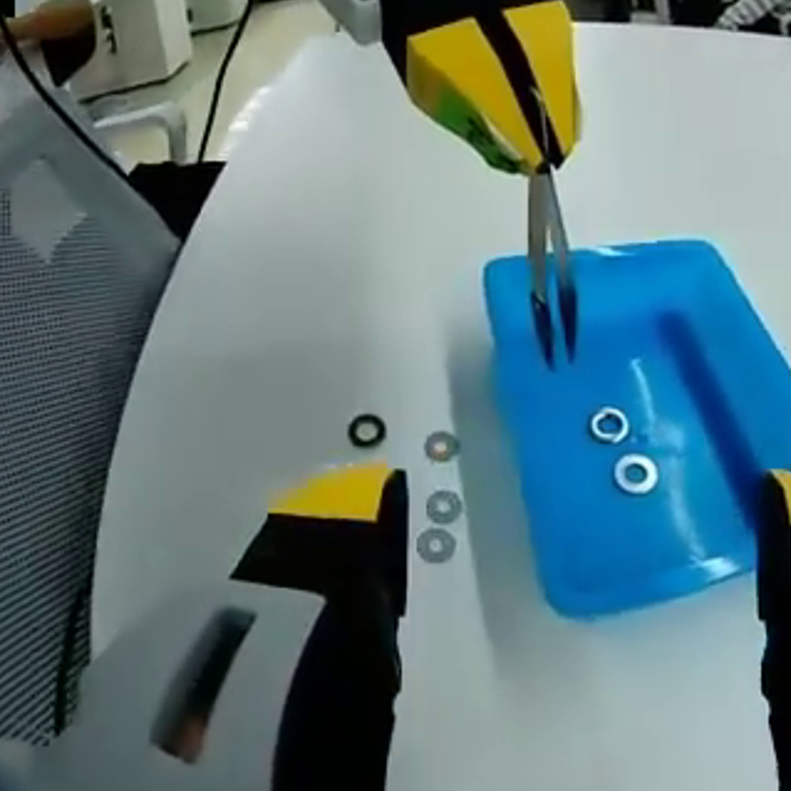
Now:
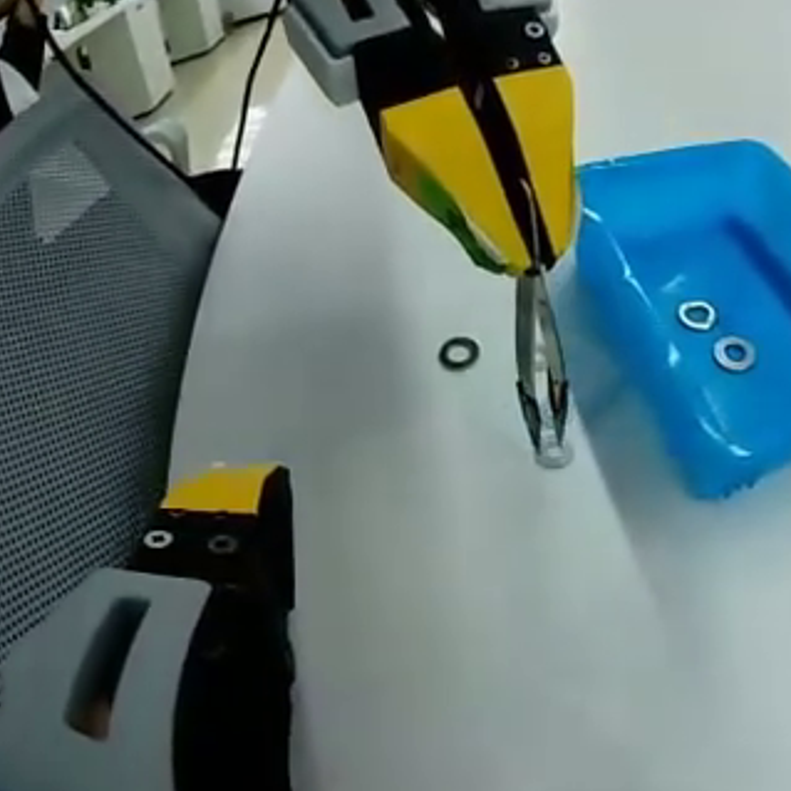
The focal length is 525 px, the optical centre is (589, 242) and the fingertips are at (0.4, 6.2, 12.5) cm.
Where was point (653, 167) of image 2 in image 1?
[595, 262]
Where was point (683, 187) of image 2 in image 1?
[624, 282]
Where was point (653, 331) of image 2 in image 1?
[557, 436]
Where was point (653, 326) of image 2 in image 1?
[559, 430]
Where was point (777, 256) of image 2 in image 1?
[709, 366]
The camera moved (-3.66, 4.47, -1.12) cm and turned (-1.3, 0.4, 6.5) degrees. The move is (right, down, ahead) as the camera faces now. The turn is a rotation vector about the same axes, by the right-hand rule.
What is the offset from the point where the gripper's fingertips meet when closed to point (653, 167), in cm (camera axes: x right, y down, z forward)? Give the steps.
Match in image 1: (595, 262)
Lens distortion: small
Corrected for the turn = (595, 262) rotated by (1.3, -0.4, -6.5) degrees = (593, 250)
Disparity in y = 250 - 167 = 83 px
Pixels from centre = 250 - 242 = 8 px
Depth = (focal length * move down - pixels from centre * move ahead) / disparity = (525 * 4.47 - 8 * (-1.12)) / 83 = (2346.75 - (-8.96)) / 83 = 2355.71 / 83 = 28.4 cm
Right of the camera = (x - centre x) * depth / focal length = (653 - 589) * 28.4 / 525 = 3.5 cm
Down from the camera = (y - centre y) * depth / focal length = (167 - 242) * 28.4 / 525 = -4.1 cm
From the fingertips = (right, down, depth) - fingertips = (3.5, -4.1, 28.4) - (0.4, 6.2, 12.5) = (3.1, -10.3, 15.9) cm
Between the fingers? no
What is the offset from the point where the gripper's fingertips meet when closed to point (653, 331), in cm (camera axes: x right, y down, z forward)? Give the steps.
Match in image 1: (557, 436)
Lens distortion: too large to triangulate
Depth ≈ 18.9 cm
Right of the camera = (x - centre x) * depth / focal length = (653 - 589) * 18.9 / 525 = 2.3 cm
Down from the camera = (y - centre y) * depth / focal length = (331 - 242) * 18.9 / 525 = 3.2 cm
From the fingertips = (right, down, depth) - fingertips = (2.3, 3.2, 18.9) - (0.4, 6.2, 12.5) = (1.9, -3.0, 6.4) cm
Between the fingers? no
